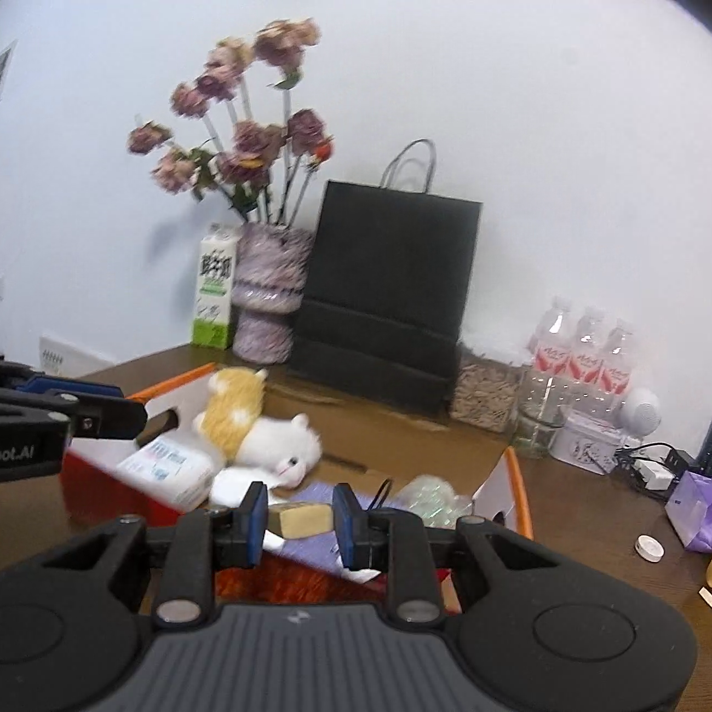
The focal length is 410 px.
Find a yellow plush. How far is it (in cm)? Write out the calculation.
Pixel: (234, 409)
Opposite edges: (208, 402), (257, 418)
Span in the image = √((257 − 208)² + (418 − 402)²) = 52 px
Actual span ≈ 5.0 cm
Depth = focal length × actual span / span in the image = 410 × 5.0 / 52 = 39.4 cm
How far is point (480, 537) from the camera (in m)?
0.081
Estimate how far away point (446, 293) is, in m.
0.544
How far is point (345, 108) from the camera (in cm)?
61.3
